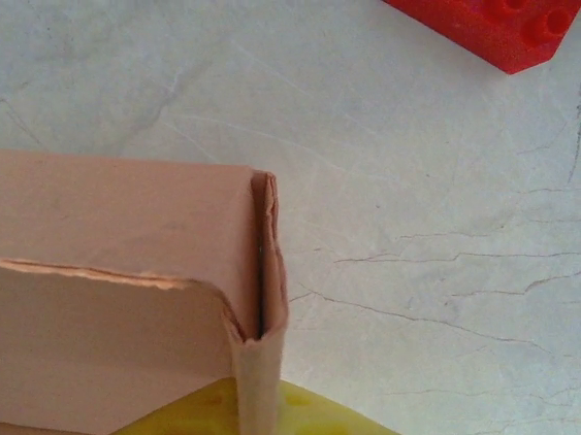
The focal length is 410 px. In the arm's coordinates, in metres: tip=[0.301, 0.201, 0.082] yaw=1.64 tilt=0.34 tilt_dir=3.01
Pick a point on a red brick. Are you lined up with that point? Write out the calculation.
Red brick: pixel (498, 31)
Spot straight below the gripper: (238, 313)
Error right in the picture: about 0.087 m
Error up in the picture: about 0.100 m
Picture right, in the arm's axes = (cos(yaw), sin(yaw)) = (cos(1.64), sin(1.64)) = (-0.069, 0.998)
Picture up, in the arm's axes = (-sin(yaw), cos(yaw)) = (-0.998, -0.069)
Move = error right * picture right + error up * picture up = 0.087 * (-0.069, 0.998) + 0.100 * (-0.998, -0.069) = (-0.106, 0.080) m
New position = tip + move = (0.301, 0.201) + (-0.106, 0.080) = (0.195, 0.281) m
Length of the move = sqrt((-0.106)^2 + 0.080^2) = 0.133 m
Lined up (within 0.02 m)? 0.133 >= 0.02, so no
